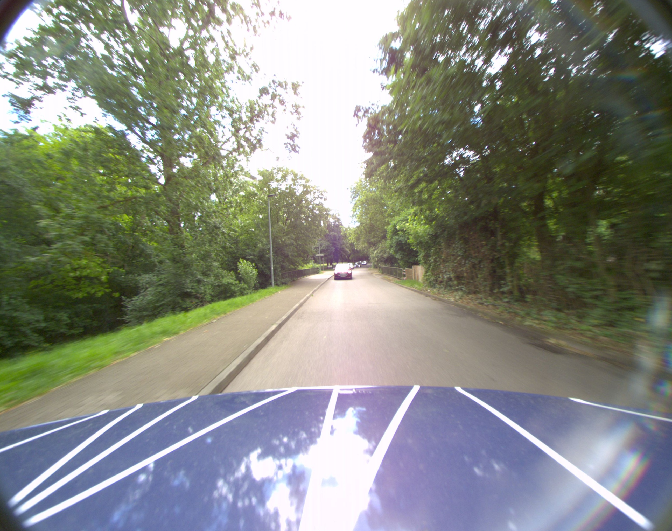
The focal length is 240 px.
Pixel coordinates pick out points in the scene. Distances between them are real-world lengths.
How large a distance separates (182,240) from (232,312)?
6593mm

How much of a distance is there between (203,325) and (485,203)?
8107 millimetres

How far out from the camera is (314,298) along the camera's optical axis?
1193cm

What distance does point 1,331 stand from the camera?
35.7ft

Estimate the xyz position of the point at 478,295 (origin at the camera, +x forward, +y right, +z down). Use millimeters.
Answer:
(8725, 5239, 1011)

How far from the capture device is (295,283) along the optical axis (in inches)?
813

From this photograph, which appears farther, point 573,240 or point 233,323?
point 233,323

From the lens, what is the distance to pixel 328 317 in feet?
25.4

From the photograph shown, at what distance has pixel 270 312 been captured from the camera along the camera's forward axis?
8099 mm

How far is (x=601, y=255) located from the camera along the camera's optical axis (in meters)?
4.76

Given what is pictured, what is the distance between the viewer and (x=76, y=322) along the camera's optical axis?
14450mm

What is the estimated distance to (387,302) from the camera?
397 inches

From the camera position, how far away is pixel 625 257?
4387 mm

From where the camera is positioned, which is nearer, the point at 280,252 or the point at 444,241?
the point at 444,241

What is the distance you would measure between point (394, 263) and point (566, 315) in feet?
76.3

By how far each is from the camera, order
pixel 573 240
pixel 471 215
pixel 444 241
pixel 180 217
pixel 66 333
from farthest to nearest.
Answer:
pixel 66 333 → pixel 180 217 → pixel 444 241 → pixel 471 215 → pixel 573 240

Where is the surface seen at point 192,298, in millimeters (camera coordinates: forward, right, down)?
(11820, -7260, 1503)

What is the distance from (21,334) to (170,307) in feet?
28.4

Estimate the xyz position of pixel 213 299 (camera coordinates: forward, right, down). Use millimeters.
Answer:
(13471, -7049, 1813)

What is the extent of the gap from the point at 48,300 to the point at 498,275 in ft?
84.0

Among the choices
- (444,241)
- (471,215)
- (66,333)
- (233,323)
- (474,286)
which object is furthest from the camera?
(66,333)

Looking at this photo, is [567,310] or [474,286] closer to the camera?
[567,310]

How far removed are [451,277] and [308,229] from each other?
1562cm
